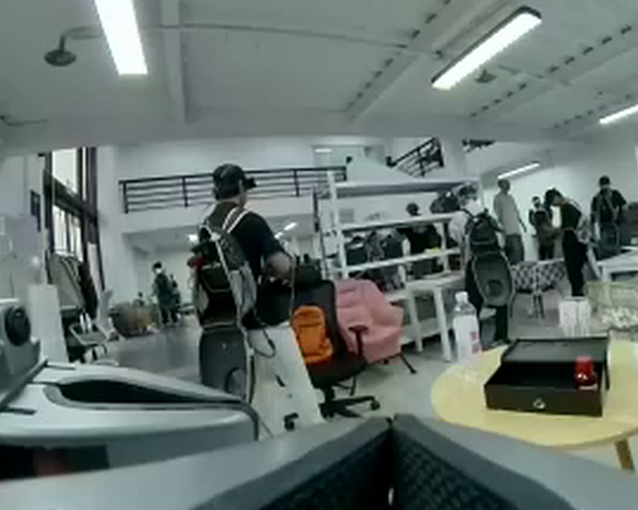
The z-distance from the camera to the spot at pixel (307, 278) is 2.67m.
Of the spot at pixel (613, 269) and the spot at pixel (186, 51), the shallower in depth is the spot at pixel (613, 269).
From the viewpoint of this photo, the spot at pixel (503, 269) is 2.76m away.
